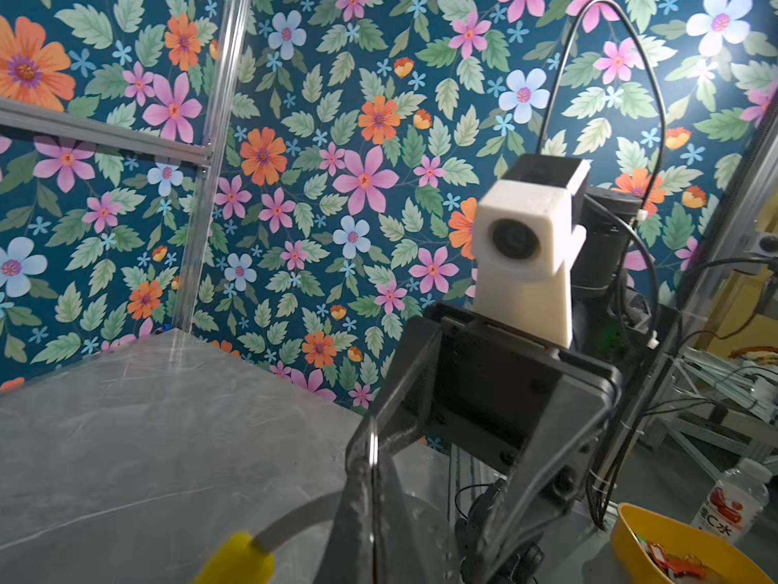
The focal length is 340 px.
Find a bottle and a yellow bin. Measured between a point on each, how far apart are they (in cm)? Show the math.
Bottle: at (732, 508), depth ~ 65.5 cm
Yellow bin: at (680, 540), depth ~ 63.2 cm
Difference in the image plane ~ 12.4 cm
Depth difference = 65.5 - 63.2 = 2.3 cm
Distance = sqrt(difference in the image plane**2 + depth difference**2) = sqrt(12.4**2 + 2.3**2) = 12.6 cm
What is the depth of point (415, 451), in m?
0.703
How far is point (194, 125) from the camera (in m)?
0.754
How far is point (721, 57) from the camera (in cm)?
57.0
